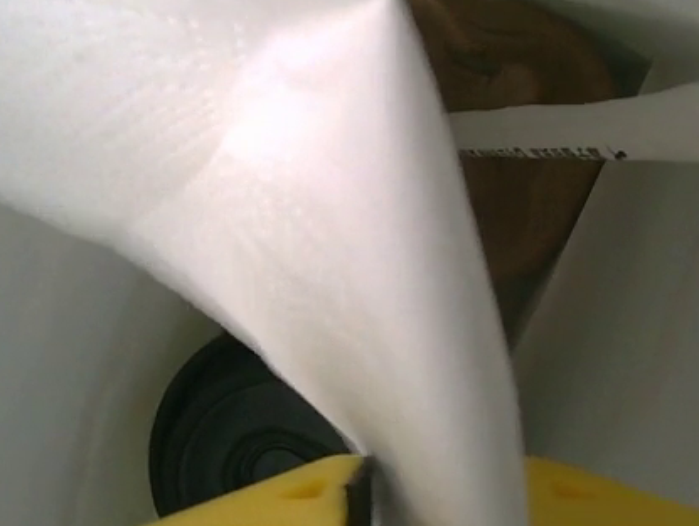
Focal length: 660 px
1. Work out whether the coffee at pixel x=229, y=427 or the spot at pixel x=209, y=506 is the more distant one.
The coffee at pixel x=229, y=427, I'd say.
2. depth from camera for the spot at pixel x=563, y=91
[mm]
It's roughly 219mm from the lens.
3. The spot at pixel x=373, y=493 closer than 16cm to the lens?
Yes.
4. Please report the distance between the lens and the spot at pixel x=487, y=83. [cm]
Maybe 24.1cm.
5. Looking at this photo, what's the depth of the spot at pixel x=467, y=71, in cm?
That's 24.2cm.
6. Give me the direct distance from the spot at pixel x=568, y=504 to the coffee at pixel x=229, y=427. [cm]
approx 13.0cm
